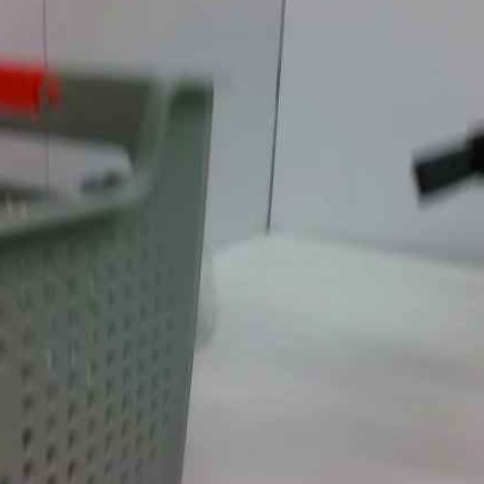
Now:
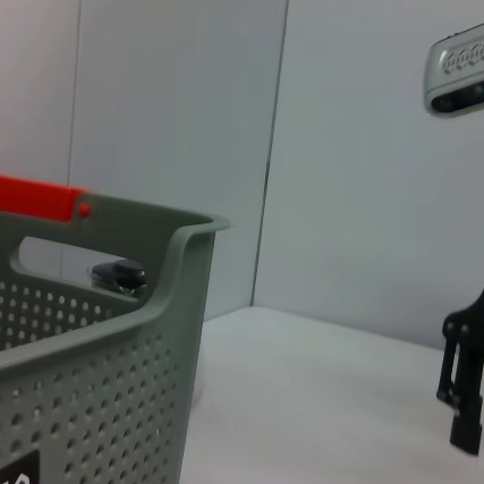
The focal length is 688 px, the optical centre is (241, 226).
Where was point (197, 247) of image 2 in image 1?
[189, 113]
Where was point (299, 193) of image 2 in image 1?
[314, 99]
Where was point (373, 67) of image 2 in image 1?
out of view
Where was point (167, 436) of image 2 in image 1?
[167, 359]
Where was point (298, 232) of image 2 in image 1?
[314, 144]
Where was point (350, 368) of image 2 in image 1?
[379, 286]
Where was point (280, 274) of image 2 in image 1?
[296, 191]
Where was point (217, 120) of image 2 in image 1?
[216, 15]
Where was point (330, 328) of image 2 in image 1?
[353, 246]
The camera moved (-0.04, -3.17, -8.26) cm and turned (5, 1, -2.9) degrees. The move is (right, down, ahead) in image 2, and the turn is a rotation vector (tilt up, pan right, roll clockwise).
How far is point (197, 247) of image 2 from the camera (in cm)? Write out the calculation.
Same point in image 1: (189, 113)
Lens distortion: small
With the camera's turn undone = (189, 113) rotated by (-5, -1, 2.9) degrees = (182, 171)
Parallax in y = 171 − 247 = -76 px
Pixels from centre = 171 − 226 = -55 px
Depth = (focal length × move down − pixels from centre × move ahead) ÷ parallax = (688 × (-3.17) − (-55) × (-8.26)) ÷ (-76) = (-2180.96 − 454.3) ÷ (-76) = -2635.26 ÷ (-76) = 34.7 cm
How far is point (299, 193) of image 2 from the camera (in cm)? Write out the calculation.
Same point in image 1: (314, 99)
Lens distortion: small
With the camera's turn undone = (314, 99) rotated by (-5, -1, 2.9) degrees = (306, 164)
Parallax in y = 164 − 193 = -29 px
Pixels from centre = 164 − 226 = -62 px
Depth = (focal length × move down − pixels from centre × move ahead) ÷ parallax = (688 × (-3.17) − (-62) × (-8.26)) ÷ (-29) = (-2180.96 − 512.12) ÷ (-29) = -2693.08 ÷ (-29) = 92.9 cm
